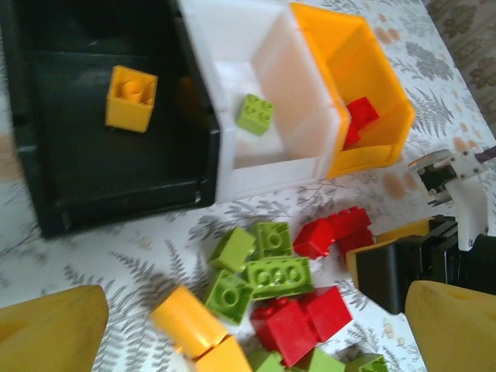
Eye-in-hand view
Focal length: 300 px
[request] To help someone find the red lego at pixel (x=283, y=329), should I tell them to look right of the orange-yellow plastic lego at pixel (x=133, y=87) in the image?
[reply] yes
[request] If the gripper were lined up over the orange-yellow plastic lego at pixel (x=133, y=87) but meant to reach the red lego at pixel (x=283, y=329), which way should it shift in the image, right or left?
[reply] right
